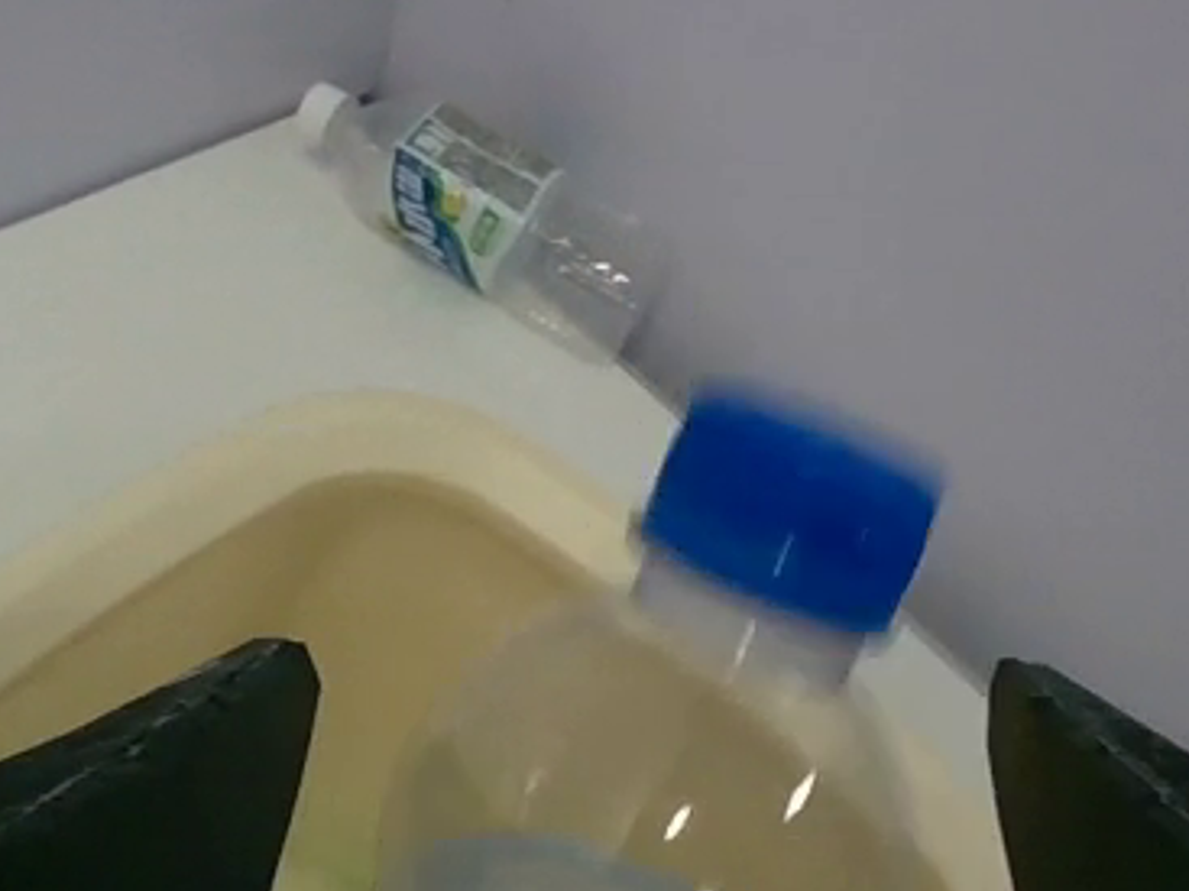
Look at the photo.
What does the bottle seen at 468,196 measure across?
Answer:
approximately 7.0 cm
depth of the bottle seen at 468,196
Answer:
approximately 60.6 cm
